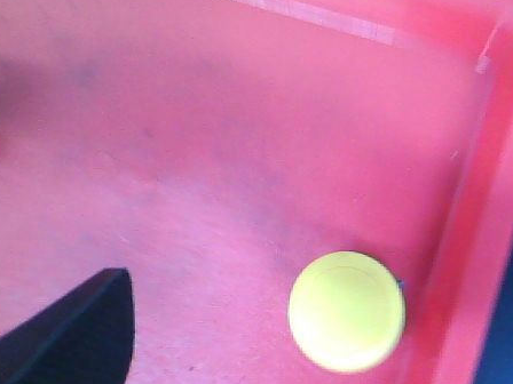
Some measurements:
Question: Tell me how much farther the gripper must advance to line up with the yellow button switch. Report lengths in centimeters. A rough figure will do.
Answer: About 6cm

